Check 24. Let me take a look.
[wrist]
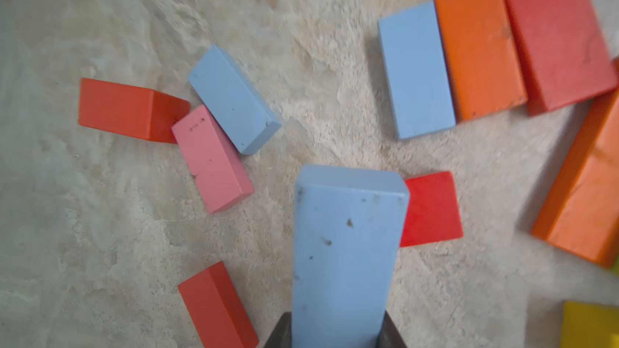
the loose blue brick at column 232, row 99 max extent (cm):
6.1
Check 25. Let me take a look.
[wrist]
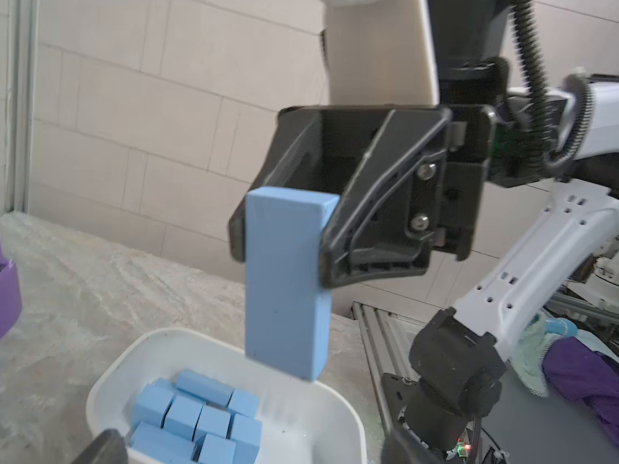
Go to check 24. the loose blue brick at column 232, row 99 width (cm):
3.0
